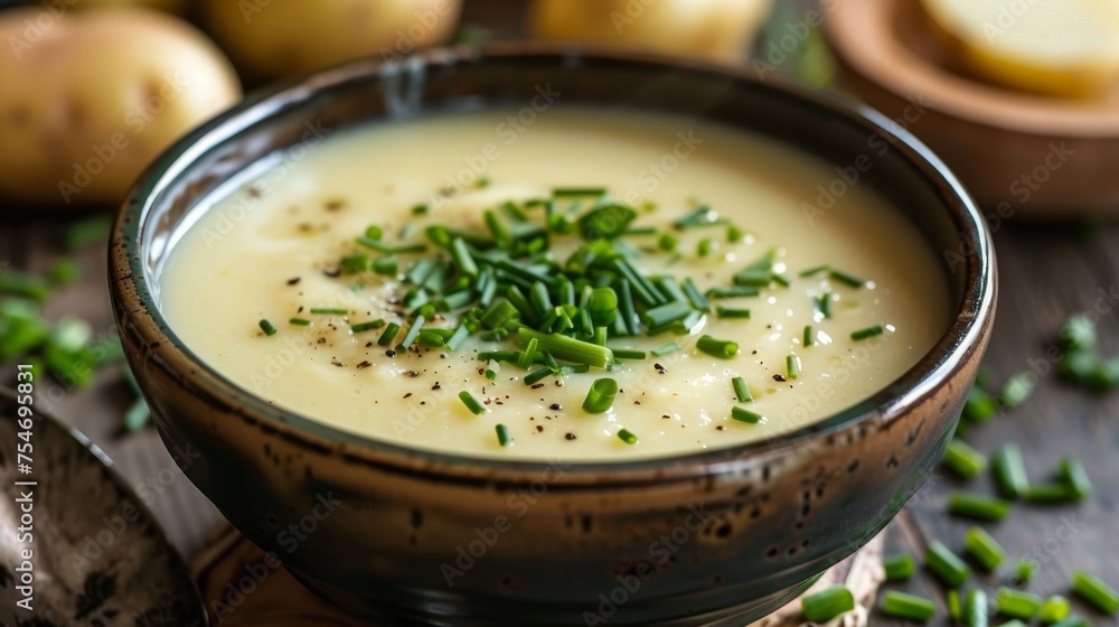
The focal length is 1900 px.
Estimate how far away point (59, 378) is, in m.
0.353
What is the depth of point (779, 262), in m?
0.303
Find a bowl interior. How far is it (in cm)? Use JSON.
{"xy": [581, 86], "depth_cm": 34.5}
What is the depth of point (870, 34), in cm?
42.2
